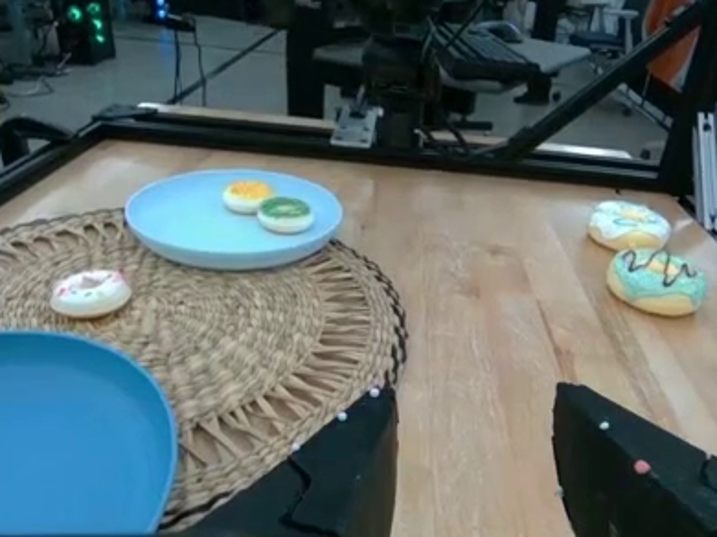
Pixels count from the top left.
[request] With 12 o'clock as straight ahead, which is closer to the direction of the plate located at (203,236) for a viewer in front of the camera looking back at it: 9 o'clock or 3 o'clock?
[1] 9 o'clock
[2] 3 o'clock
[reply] 2
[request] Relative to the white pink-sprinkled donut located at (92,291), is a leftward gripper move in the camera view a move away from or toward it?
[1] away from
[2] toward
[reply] 2
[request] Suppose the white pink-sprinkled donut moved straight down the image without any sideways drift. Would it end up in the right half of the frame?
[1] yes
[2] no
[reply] 2
